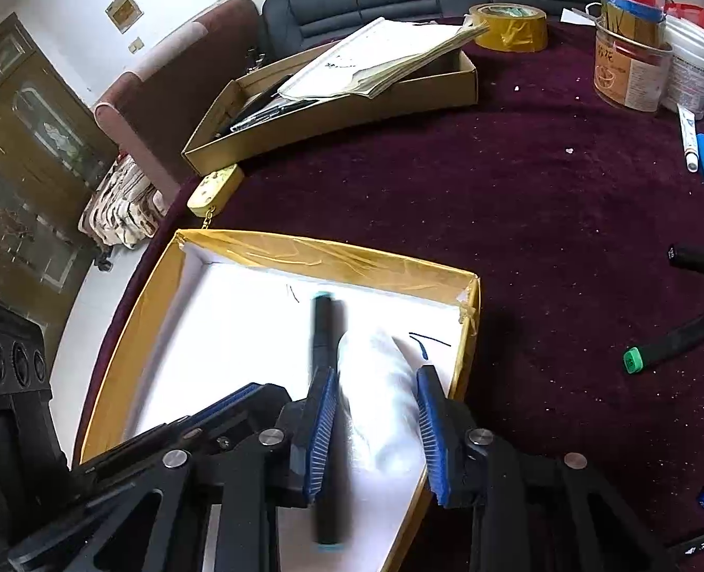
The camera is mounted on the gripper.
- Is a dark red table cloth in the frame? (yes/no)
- Yes.
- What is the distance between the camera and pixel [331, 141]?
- Approximately 281 millimeters.
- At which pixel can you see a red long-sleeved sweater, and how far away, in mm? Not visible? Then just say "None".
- None
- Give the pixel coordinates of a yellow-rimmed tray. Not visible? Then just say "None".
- [327, 255]
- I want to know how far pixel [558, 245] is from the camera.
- Maybe 164 millimeters.
